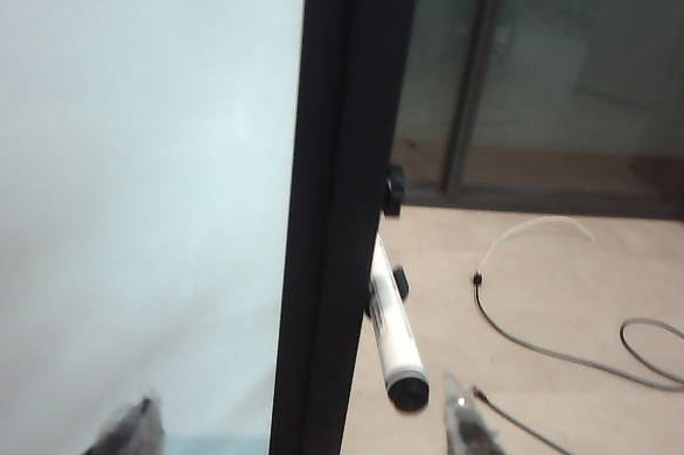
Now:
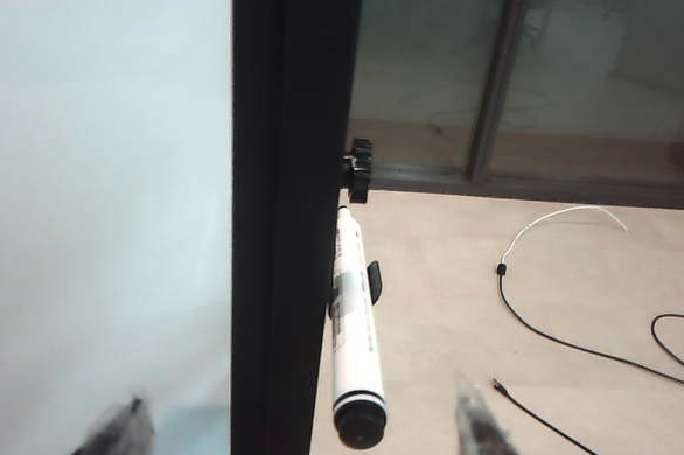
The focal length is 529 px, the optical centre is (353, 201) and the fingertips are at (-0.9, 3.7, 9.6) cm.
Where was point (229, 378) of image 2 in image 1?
[274, 373]
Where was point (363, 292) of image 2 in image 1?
[396, 291]
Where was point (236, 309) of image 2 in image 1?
[285, 312]
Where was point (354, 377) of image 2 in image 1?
[401, 358]
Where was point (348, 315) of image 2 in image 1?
[388, 309]
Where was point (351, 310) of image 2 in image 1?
[390, 305]
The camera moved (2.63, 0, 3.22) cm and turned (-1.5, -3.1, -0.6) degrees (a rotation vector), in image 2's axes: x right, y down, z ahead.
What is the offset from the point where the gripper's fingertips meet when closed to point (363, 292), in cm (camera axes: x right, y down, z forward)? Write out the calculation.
In image 1: (396, 291)
Lens distortion: small
Corrected for the turn = (396, 291) rotated by (1.5, 3.1, 0.6) degrees = (424, 278)
Disparity in x = 424 - 363 = 61 px
Pixels from centre = 424 - 353 = 71 px
Depth = (focal length * move right - pixels from centre * move ahead) / disparity = (529 * 2.63 - 71 * 3.22) / 61 = (1391.27 - 228.62) / 61 = 1162.65 / 61 = 19.1 cm
Right of the camera = (x - centre x) * depth / focal length = (363 - 353) * 19.1 / 529 = 0.4 cm
Down from the camera = (y - centre y) * depth / focal length = (292 - 201) * 19.1 / 529 = 3.3 cm
Offset = (right, down, depth) - fingertips = (0.4, 3.3, 19.1) - (-0.9, 3.7, 9.6) = (1.3, -0.4, 9.5) cm
Would closing now pinch that exact spot? no
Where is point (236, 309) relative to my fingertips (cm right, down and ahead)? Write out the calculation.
In image 1: (285, 312)
Lens distortion: small
Corrected for the turn = (285, 312) rotated by (1.5, 3.1, 0.6) degrees = (313, 296)
Disparity in x = 313 - 236 = 77 px
Pixels from centre = 313 - 353 = -40 px
Depth = (focal length * move right - pixels from centre * move ahead) / disparity = (529 * 2.63 - (-40) * 3.22) / 77 = (1391.27 - (-128.8)) / 77 = 1520.07 / 77 = 19.7 cm
Right of the camera = (x - centre x) * depth / focal length = (236 - 353) * 19.7 / 529 = -4.4 cm
Down from the camera = (y - centre y) * depth / focal length = (309 - 201) * 19.7 / 529 = 4.0 cm
Offset = (right, down, depth) - fingertips = (-4.4, 4.0, 19.7) - (-0.9, 3.7, 9.6) = (-3.5, 0.3, 10.1) cm
Would closing now pinch that exact spot? no
